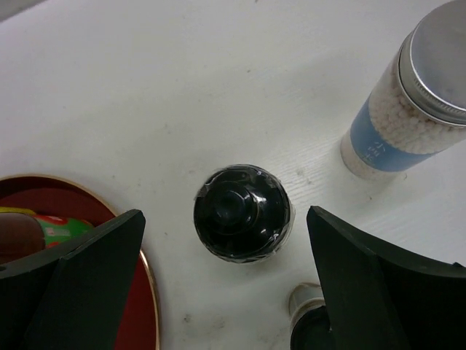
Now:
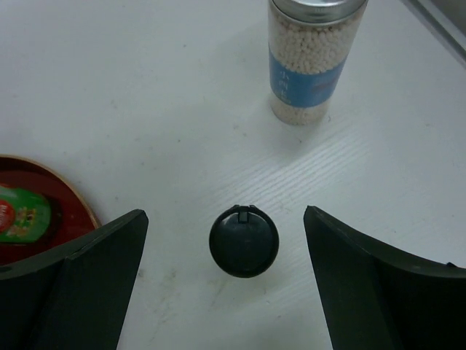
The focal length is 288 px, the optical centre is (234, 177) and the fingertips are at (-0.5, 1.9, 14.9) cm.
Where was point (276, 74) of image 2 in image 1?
[367, 138]
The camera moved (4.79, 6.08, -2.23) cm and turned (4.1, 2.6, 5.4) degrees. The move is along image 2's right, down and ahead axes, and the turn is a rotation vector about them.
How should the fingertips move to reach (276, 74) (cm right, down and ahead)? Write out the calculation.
Same point in image 1: (367, 138)
Lens distortion: small
With the camera's turn undone = (367, 138) rotated by (-4.1, -2.6, -5.4) degrees = (347, 148)
Disparity in y = 148 - 74 = 74 px
Pixels from centre = 148 - 177 = -29 px
Depth = (focal length * move down - pixels from centre * move ahead) / disparity = (288 * 6.08 - (-29) * (-2.23)) / 74 = (1751.04 - 64.67) / 74 = 1686.37 / 74 = 22.8 cm
Right of the camera = (x - centre x) * depth / focal length = (276 - 234) * 22.8 / 288 = 3.3 cm
Down from the camera = (y - centre y) * depth / focal length = (74 - 177) * 22.8 / 288 = -8.2 cm
Offset = (right, down, depth) - fingertips = (3.3, -8.2, 22.8) - (-0.5, 1.9, 14.9) = (3.8, -10.1, 7.9) cm
Between the fingers? no
